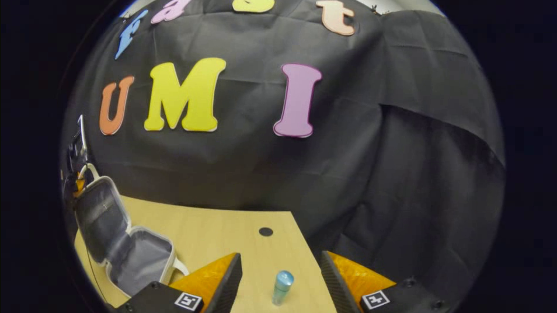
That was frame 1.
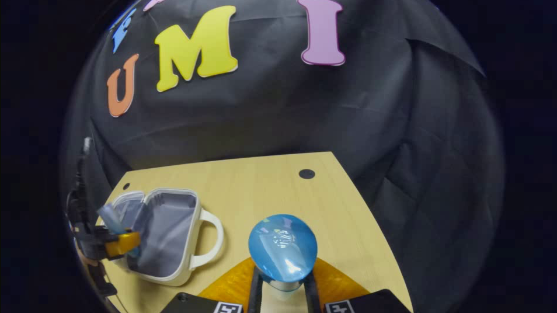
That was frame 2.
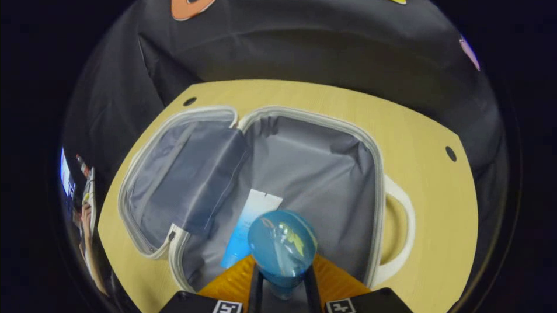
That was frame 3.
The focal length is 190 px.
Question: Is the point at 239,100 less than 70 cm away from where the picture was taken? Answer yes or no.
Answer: yes

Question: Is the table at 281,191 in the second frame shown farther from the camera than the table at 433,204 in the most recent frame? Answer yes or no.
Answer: yes

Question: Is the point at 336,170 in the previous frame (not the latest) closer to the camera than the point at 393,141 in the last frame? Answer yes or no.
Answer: no

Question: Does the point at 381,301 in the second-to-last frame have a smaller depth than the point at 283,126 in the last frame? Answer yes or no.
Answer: yes

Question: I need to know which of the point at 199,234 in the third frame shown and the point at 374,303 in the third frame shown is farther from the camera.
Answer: point at 199,234 in the third frame shown

